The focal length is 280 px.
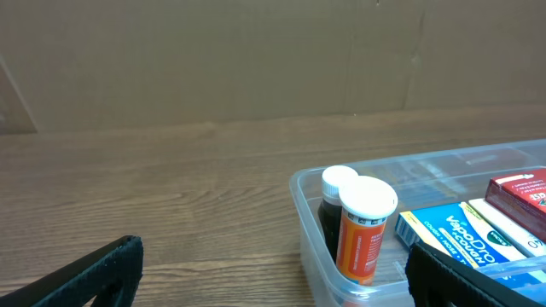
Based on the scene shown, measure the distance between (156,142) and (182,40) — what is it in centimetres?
20.4

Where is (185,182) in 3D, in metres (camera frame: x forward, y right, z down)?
(0.422, -0.135, 0.042)

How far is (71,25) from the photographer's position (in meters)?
0.50

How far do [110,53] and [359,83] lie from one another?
0.51 metres

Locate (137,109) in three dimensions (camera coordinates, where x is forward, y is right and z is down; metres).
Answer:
(0.592, -0.293, -0.096)

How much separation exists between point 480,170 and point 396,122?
12.10 inches

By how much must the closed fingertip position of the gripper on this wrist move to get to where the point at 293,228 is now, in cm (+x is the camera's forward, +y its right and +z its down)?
(23.8, 2.3, 5.6)

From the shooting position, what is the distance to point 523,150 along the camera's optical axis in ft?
0.97

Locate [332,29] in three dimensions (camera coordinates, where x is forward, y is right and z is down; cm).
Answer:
(54.8, 11.5, -24.9)

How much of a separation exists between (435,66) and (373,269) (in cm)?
57.7

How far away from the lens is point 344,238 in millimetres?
178

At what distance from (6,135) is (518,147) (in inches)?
34.63

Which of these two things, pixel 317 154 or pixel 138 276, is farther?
pixel 317 154

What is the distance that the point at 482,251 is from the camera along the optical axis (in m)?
0.25

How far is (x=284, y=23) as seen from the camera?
1.754 feet

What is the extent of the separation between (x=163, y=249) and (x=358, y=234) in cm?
23.4

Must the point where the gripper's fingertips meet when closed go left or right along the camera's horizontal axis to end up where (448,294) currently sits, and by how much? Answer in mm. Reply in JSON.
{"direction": "right", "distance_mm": 48}

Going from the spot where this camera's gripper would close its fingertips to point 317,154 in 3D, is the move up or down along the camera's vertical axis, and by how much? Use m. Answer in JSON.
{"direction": "up", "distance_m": 0.033}

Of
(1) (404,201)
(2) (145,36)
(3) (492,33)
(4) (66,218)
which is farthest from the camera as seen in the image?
(3) (492,33)

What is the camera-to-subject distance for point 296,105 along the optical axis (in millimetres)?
622

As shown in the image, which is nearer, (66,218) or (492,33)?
(66,218)

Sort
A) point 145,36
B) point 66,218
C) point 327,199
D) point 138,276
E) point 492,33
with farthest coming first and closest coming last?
1. point 492,33
2. point 145,36
3. point 66,218
4. point 327,199
5. point 138,276

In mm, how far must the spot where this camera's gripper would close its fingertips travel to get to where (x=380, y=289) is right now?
100

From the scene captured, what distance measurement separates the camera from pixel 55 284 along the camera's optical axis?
61 mm

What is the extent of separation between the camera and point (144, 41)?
52.6 cm

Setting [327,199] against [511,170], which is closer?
[327,199]

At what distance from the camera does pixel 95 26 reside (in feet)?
1.66
